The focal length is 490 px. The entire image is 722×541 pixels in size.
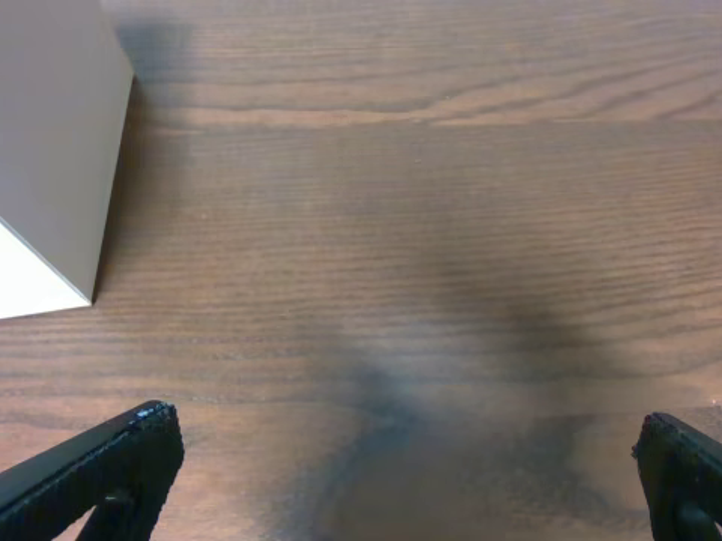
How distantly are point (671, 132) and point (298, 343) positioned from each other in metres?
0.255

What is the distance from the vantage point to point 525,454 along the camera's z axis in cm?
18.7

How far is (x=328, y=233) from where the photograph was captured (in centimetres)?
25.3

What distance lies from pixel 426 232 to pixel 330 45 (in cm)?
17.7

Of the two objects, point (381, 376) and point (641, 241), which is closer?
point (381, 376)

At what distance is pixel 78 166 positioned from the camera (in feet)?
0.801

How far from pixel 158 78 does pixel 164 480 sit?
302mm

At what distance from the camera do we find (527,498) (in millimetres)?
178

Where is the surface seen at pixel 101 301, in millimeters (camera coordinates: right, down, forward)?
(-120, 14, 238)

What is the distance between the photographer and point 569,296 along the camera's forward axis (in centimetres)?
22.4

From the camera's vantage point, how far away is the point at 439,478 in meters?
0.185

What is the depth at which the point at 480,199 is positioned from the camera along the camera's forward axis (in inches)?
10.23

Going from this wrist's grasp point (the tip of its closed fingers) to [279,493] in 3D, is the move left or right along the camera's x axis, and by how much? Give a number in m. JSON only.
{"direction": "left", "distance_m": 0.039}

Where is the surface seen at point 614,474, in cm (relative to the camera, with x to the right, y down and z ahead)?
(9.8, 7.9, 18.0)

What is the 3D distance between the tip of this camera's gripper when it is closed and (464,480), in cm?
10.5

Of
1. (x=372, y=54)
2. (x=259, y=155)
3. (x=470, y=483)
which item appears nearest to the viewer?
(x=470, y=483)

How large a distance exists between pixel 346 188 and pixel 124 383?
5.57 inches

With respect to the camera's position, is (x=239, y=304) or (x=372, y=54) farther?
(x=372, y=54)

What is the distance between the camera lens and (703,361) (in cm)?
20.2

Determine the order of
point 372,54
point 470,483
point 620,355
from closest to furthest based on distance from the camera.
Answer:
point 470,483, point 620,355, point 372,54

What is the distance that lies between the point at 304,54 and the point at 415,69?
0.078m

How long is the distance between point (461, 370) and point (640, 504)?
8.3 centimetres

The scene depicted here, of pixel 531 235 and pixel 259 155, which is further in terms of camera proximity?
pixel 259 155

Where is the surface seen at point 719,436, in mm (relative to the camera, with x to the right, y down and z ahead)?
(146, 68, 184)

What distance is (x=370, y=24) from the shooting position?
358mm

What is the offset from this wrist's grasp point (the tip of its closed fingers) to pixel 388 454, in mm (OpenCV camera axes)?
(3, 38, 97)

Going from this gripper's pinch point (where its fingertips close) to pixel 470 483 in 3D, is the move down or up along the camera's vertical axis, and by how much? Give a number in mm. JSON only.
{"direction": "down", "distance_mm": 47}
